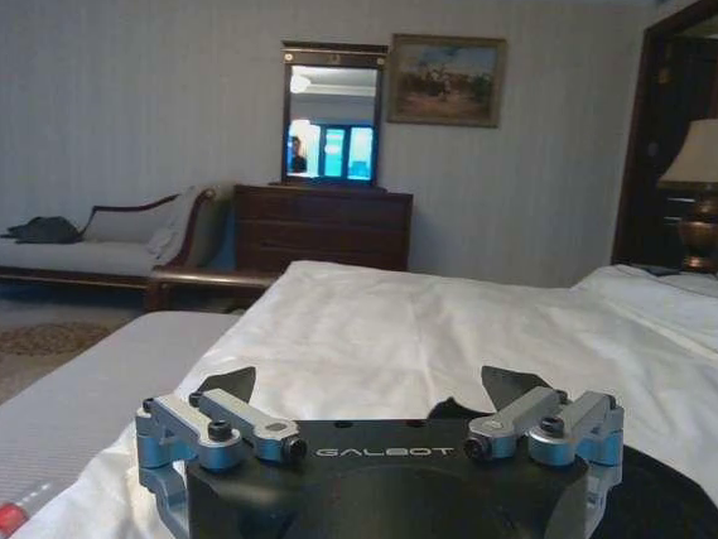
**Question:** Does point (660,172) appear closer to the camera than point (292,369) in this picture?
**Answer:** no

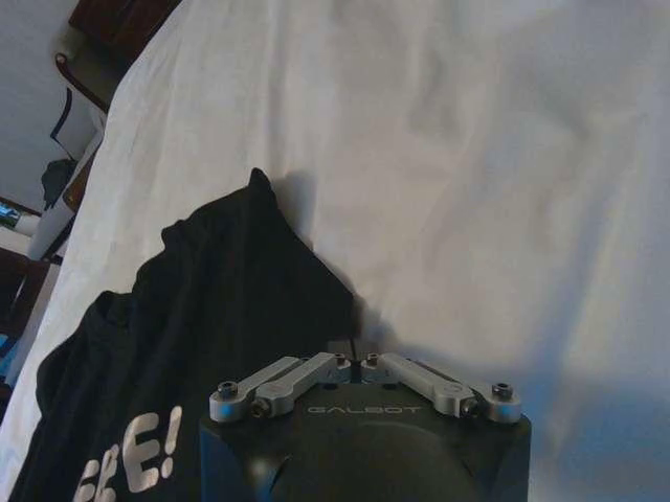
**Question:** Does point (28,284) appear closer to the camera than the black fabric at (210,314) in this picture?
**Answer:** no

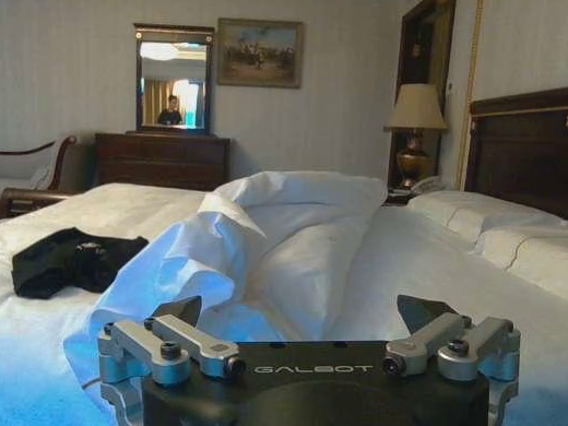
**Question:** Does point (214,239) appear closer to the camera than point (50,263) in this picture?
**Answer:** yes

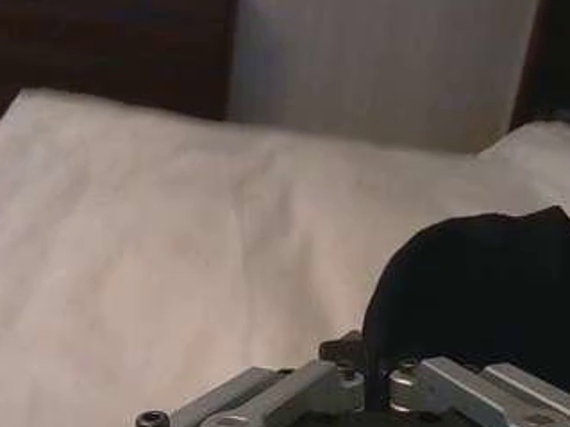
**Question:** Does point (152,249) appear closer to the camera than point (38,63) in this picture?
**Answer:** yes

